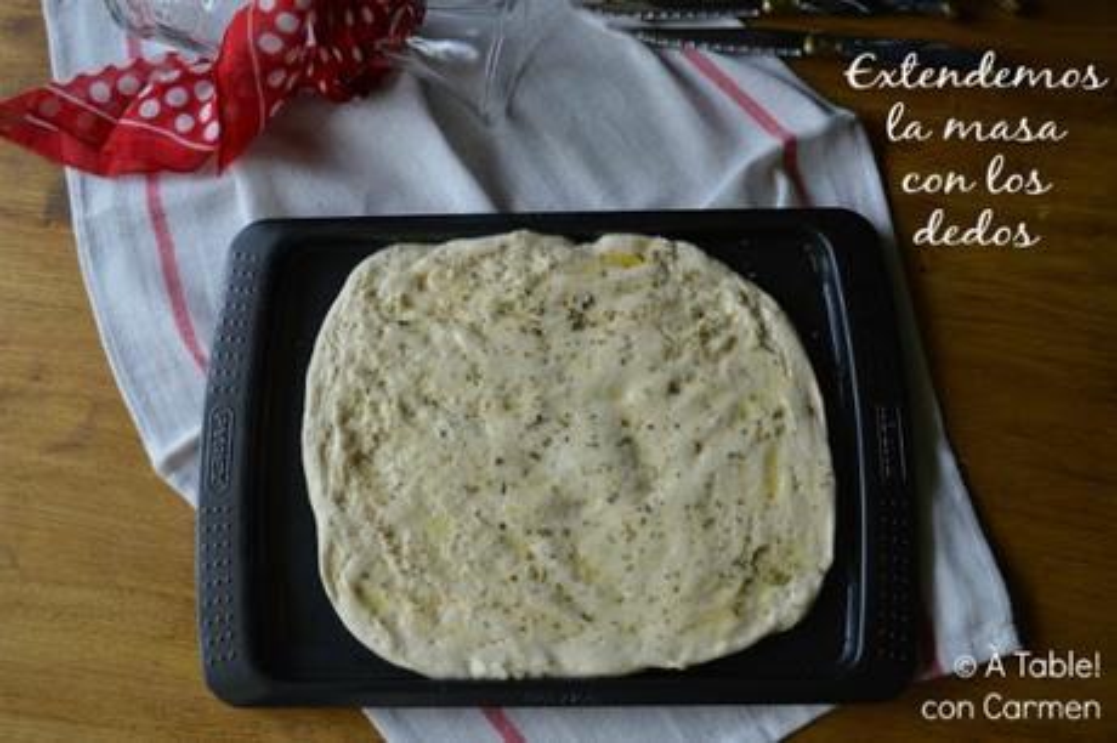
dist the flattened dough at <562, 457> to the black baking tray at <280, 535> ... 0.168m
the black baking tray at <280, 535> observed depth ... 0.954m
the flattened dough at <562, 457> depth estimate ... 0.940m
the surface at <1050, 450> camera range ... 0.969m
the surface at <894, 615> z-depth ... 0.917m
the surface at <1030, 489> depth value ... 0.962m
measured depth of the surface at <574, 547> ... 0.925m
